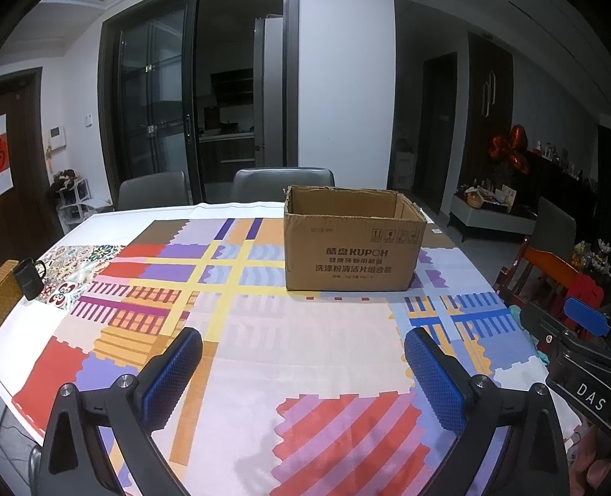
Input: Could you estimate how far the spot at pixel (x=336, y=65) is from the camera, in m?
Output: 1.152 m
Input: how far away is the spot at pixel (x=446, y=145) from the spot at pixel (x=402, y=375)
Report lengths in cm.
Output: 295.0 cm
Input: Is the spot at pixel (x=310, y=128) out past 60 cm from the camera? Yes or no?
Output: yes
